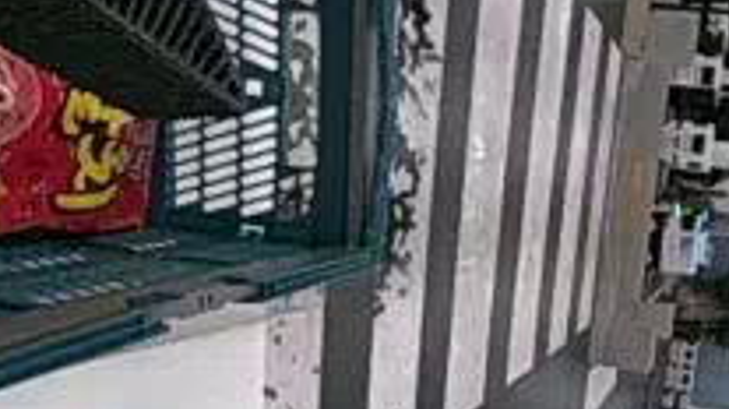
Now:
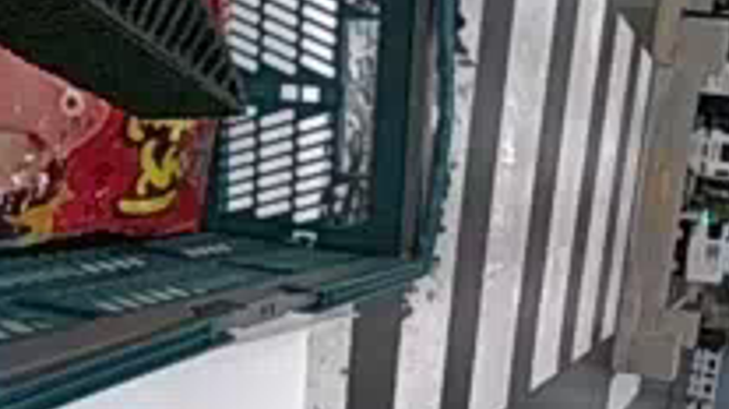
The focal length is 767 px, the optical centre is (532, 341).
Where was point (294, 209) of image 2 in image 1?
[241, 203]
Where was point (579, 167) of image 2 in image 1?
[550, 161]
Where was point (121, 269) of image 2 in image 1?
[61, 265]
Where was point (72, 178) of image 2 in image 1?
[4, 173]
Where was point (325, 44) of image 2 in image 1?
[267, 37]
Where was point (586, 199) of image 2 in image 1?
[558, 193]
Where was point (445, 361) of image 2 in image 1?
[419, 357]
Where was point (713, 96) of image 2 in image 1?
[683, 89]
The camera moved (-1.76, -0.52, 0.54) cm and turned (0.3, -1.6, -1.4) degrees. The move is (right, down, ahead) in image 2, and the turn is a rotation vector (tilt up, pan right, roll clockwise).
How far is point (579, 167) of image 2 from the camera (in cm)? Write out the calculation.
Match in image 1: (550, 161)
Lens distortion: small
Without the rotation = (550, 161) rotated by (-0.3, 1.6, 1.4) degrees = (576, 166)
Shift in x = 576 - 579 = -3 px, too small to triangulate
Estimated depth: about 442.6 cm
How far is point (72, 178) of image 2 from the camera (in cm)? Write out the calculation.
Match in image 1: (4, 173)
Lens distortion: small
Without the rotation = (4, 173) rotated by (-0.3, 1.6, 1.4) degrees = (40, 168)
Shift in x = 40 - 72 = -32 px
Pixels from centre = 40 - 532 = -492 px
Depth = (focal length * move right - pixels from centre * move ahead) / shift = (767 * (-1.76) - (-492) * 0.54) / (-32) = (-1349.92 - (-265.68)) / (-32) = -1084.24 / (-32) = 33.9 cm
